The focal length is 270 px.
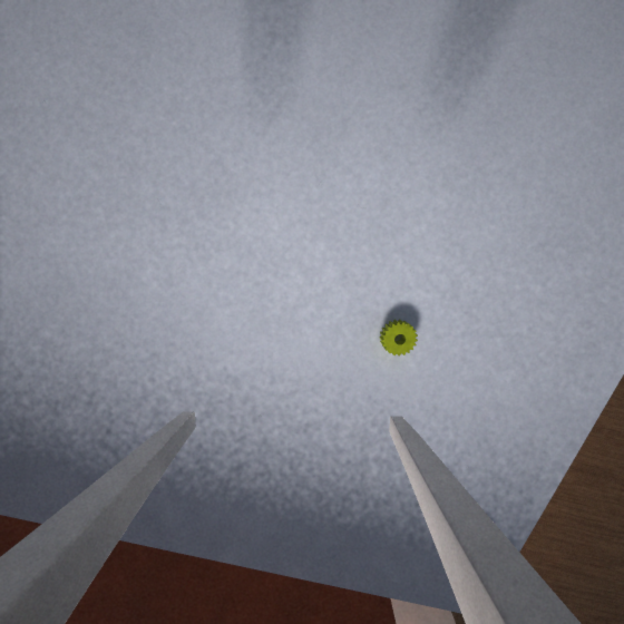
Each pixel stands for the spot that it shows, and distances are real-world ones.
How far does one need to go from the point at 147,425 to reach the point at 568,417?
1.264ft

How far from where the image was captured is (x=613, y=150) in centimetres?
19.2

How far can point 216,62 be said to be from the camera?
7.17 inches

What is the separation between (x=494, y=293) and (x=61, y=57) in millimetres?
359

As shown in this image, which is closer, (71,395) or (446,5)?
(446,5)

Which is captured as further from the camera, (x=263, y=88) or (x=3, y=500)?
(x=3, y=500)

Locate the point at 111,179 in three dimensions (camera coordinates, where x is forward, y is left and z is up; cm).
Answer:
(19.9, 15.0, 9.9)

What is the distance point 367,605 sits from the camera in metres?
0.465

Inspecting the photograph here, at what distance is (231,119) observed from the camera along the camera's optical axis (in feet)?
0.622

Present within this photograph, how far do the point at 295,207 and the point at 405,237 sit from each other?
88mm

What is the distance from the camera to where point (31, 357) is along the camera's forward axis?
23.2cm

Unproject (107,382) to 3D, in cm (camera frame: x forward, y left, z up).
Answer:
(23.6, 18.2, -6.3)

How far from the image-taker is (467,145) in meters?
0.192

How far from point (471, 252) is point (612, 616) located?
2.611 m

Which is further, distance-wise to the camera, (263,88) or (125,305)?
(125,305)

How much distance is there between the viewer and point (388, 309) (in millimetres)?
220

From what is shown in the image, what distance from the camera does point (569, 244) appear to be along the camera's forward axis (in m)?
0.207
